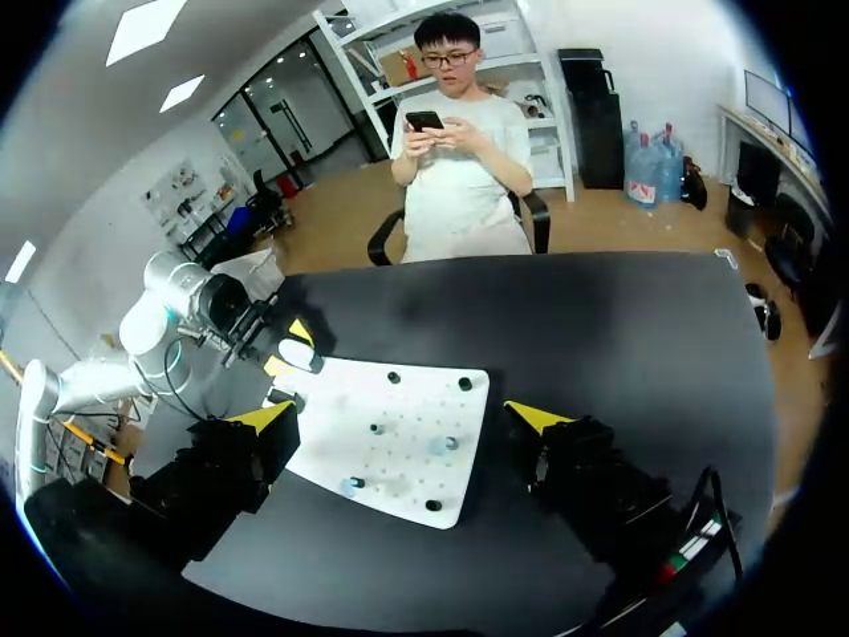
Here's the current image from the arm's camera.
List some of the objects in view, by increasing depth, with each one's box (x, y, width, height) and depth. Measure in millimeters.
1. white pegboard: [275, 358, 215, 172]; 255 mm
2. black office chair: [367, 192, 184, 75]; 726 mm
3. white plastic bin: [531, 138, 31, 41]; 1545 mm
4. black office chair: [245, 170, 39, 60]; 3169 mm

